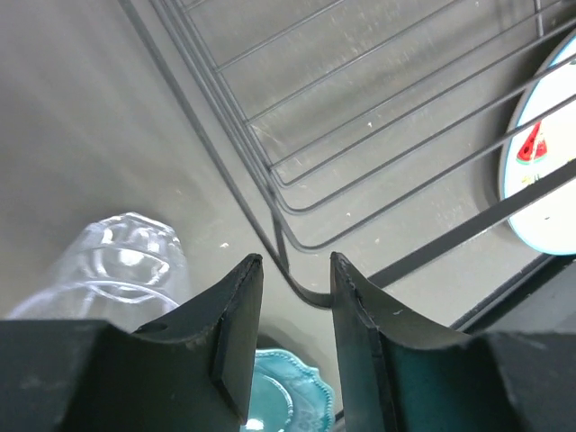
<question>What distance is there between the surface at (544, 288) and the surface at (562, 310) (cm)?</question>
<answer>Roughly 5cm.</answer>
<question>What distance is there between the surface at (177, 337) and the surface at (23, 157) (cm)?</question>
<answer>Roughly 19cm.</answer>
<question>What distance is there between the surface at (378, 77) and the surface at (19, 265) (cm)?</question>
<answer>Roughly 26cm.</answer>
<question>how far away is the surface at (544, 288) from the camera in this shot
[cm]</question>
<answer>Roughly 36cm.</answer>
